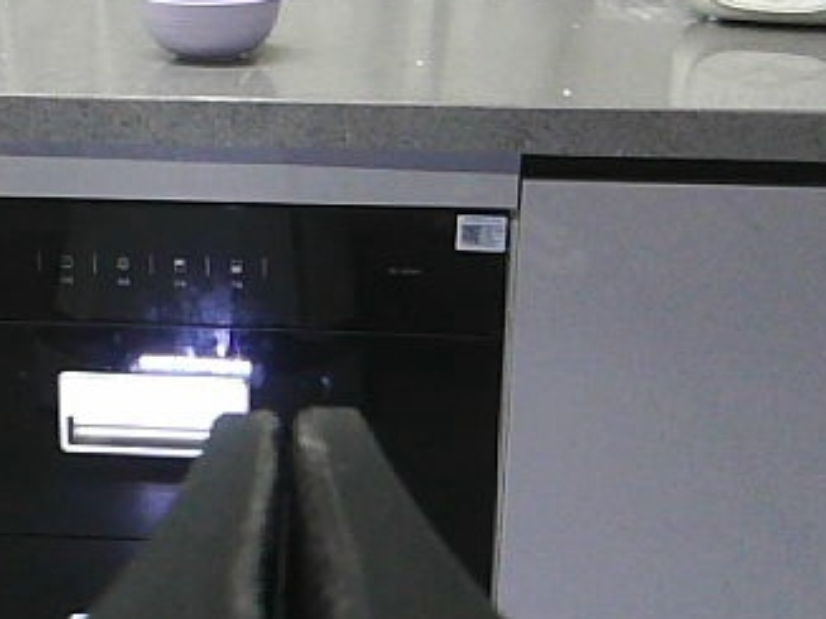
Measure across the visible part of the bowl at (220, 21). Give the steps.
True size: about 11.2 cm
Endpoints: (145, 21), (274, 21)
Size in pixels = 274 - 145 = 129 px
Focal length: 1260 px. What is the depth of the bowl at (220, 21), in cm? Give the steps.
Depth = focal length * true size / size in pixels = 1260 * 11.2 / 129 = 109.4 cm
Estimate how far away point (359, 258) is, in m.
1.026
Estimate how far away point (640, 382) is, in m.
1.033
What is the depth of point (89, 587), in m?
1.134
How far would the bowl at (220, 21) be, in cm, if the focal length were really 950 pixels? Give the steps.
Depth = focal length * true size / size in pixels = 950 * 11.2 / 129 = 82.5 cm
